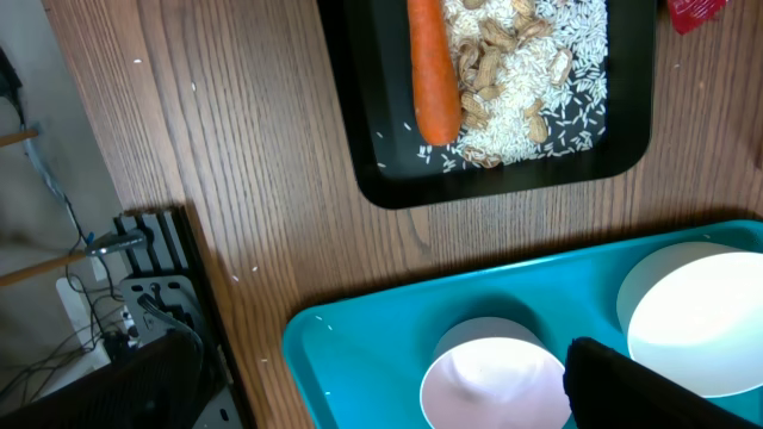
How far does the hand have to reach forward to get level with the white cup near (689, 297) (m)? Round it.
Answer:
0.17 metres or so.
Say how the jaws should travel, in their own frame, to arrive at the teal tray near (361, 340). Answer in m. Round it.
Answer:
You'd move 0.02 metres to the left, 0.19 metres down and 0.20 metres forward.
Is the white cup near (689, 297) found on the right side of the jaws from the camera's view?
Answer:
yes
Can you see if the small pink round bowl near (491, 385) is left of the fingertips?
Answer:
no
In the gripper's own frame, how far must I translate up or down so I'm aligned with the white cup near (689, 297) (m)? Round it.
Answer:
In the gripper frame, the vertical correction needed to align with the white cup near (689, 297) is 0.12 metres down.
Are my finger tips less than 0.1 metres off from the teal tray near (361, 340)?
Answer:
no
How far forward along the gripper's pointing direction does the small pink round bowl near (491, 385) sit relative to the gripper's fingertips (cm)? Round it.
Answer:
Still 17 centimetres.
